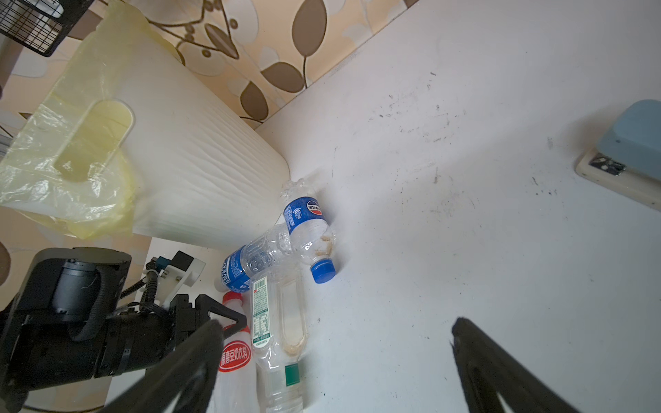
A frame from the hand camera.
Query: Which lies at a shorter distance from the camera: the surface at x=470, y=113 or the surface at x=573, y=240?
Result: Measured from the camera, the closer of the surface at x=470, y=113 and the surface at x=573, y=240 is the surface at x=573, y=240.
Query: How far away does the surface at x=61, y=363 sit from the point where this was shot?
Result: Seen from the camera, the surface at x=61, y=363 lies at a depth of 22.4 cm.
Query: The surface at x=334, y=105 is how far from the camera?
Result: From the look of it, the surface at x=334, y=105 is 47.8 cm from the camera.
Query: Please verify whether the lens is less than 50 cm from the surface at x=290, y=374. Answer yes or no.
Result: yes
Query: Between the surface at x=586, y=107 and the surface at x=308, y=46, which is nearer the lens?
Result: Of the surface at x=308, y=46 and the surface at x=586, y=107, the camera is closer to the surface at x=586, y=107.
